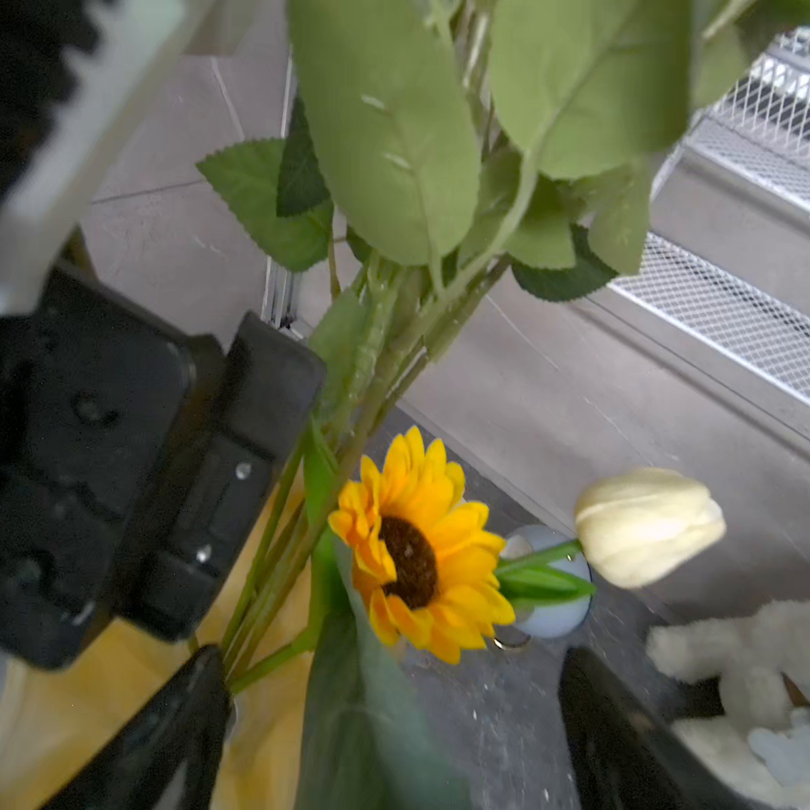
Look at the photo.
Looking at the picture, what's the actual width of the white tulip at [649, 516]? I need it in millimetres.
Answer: approx. 47 millimetres
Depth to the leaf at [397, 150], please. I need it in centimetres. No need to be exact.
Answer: approx. 8 centimetres
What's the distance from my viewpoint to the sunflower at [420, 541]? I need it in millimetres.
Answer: approx. 155 millimetres
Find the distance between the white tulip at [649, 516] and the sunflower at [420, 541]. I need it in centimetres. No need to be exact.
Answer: approx. 8 centimetres
